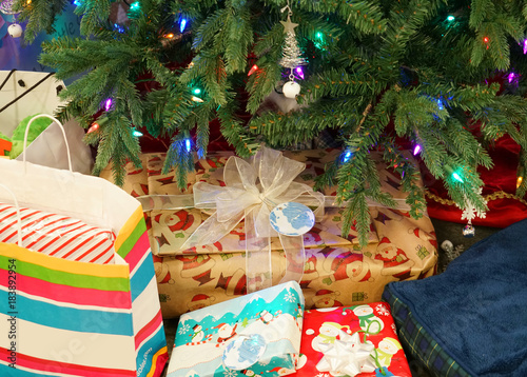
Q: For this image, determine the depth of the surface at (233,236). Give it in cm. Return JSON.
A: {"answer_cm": 132}
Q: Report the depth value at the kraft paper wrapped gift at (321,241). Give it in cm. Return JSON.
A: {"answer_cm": 131}
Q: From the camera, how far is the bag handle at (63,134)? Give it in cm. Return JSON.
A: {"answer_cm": 119}
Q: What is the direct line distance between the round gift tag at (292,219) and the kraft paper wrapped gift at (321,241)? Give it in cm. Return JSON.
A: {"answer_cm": 6}
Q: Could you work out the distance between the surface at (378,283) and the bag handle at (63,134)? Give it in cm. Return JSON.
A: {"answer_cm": 56}
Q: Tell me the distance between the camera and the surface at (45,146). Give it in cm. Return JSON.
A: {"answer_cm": 135}
